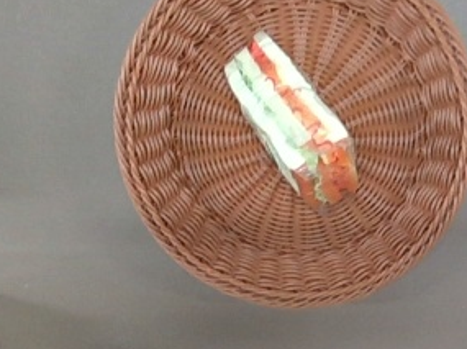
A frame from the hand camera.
If the round reddish-brown wicker basket @ column 187, row 225 were set centered on the sandwich, would some of the sandwich still show around it when seen from above? No
To photograph it on a seamless paper sweep, which of the sandwich or the round reddish-brown wicker basket @ column 187, row 225 would need the longer sheet? The round reddish-brown wicker basket
